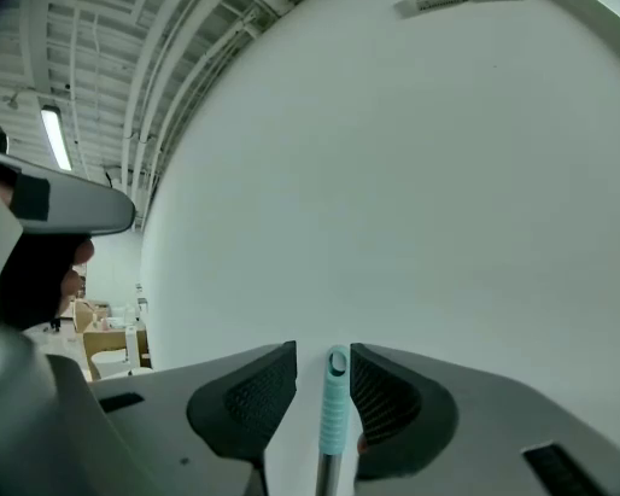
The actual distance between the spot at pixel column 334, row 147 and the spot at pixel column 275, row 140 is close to 12.0 cm.
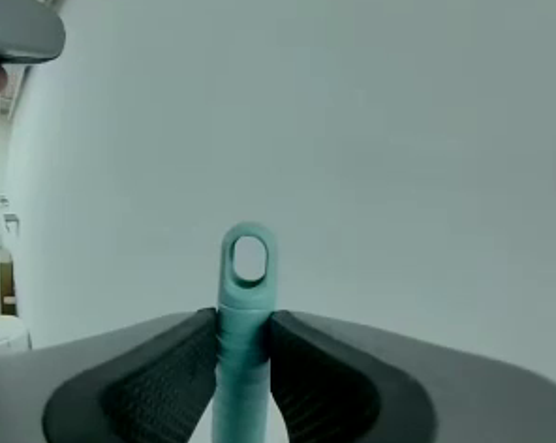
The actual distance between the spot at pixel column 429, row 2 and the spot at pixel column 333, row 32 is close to 7.6 cm.
